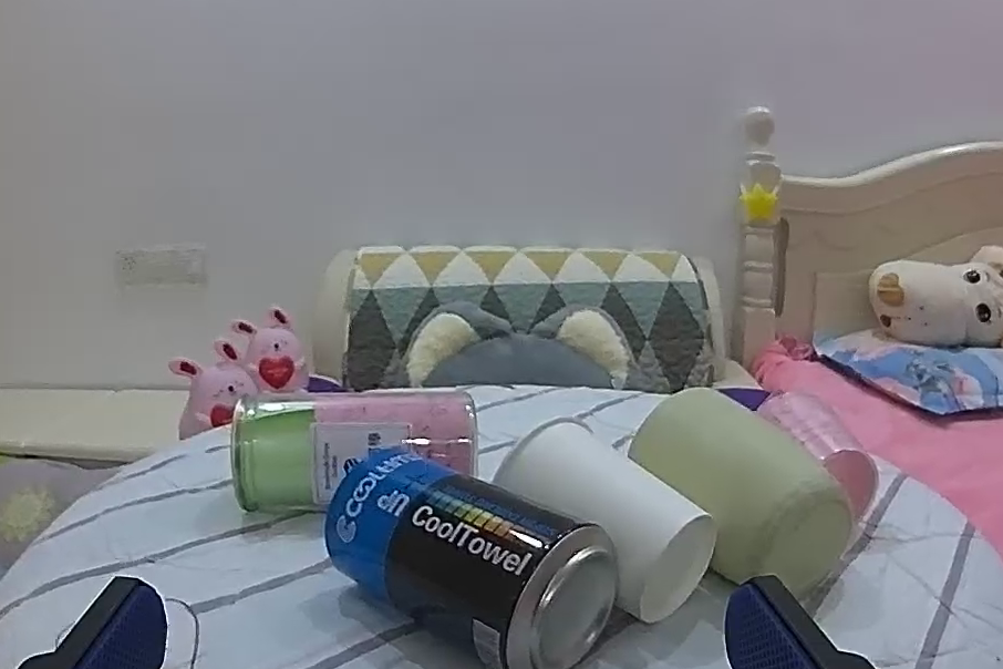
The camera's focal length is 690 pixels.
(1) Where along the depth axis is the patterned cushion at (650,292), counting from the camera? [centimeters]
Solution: It's roughly 117.8 centimeters from the lens.
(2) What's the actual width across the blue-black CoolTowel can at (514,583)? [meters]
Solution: Around 0.059 meters, I'd say.
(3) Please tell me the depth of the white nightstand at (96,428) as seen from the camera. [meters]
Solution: I'd estimate 1.274 meters.
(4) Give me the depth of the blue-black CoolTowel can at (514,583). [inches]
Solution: The camera is 8.5 inches from the blue-black CoolTowel can at (514,583).
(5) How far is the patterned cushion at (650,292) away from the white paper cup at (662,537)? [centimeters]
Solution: Just about 99.7 centimeters.
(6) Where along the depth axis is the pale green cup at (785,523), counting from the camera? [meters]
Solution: 0.249 meters from the camera.
